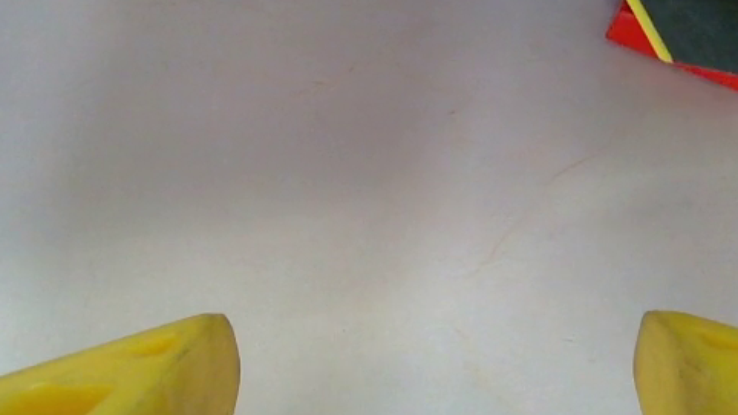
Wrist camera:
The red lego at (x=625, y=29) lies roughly 6.9 in from the fingertips.
